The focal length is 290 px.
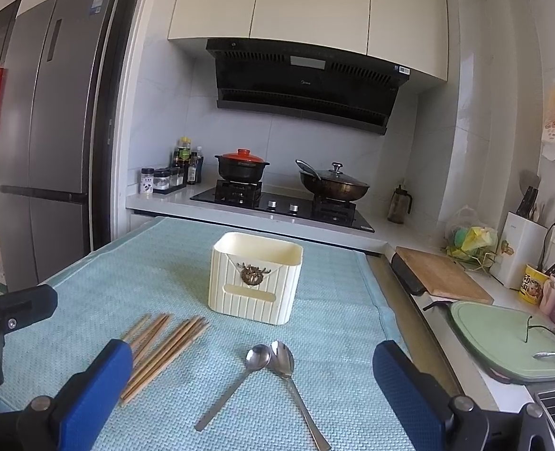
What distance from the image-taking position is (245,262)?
1.619ft

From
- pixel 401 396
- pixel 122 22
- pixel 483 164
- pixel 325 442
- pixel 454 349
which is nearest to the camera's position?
pixel 401 396

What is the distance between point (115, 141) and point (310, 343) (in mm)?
962

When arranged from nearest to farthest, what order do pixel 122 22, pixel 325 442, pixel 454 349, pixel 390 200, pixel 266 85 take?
1. pixel 325 442
2. pixel 454 349
3. pixel 122 22
4. pixel 266 85
5. pixel 390 200

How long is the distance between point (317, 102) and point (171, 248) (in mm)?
1006

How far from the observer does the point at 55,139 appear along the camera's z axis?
3.180ft

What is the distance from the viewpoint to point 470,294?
2.007 feet

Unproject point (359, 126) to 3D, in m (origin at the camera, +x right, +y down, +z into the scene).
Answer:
(0.423, -0.508, 1.391)

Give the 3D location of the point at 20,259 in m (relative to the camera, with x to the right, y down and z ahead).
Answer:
(-1.429, 0.152, 1.153)

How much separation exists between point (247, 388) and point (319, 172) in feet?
3.286

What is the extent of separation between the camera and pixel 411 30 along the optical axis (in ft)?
3.201

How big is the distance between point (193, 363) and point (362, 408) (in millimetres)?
256

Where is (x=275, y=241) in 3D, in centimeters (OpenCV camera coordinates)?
(-0.4, 3.4, 60.9)

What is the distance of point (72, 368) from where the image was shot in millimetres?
301

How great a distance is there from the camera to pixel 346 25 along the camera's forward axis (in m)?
1.005

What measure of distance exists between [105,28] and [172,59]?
39.0 centimetres

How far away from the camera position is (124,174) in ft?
3.336

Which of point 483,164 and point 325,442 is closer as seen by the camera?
point 325,442

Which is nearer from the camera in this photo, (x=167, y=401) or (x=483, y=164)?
(x=167, y=401)

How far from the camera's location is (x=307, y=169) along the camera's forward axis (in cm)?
105.8

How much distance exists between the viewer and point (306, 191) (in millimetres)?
1576

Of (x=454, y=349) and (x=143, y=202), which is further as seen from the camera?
(x=143, y=202)

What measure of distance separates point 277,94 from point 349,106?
1.157 ft
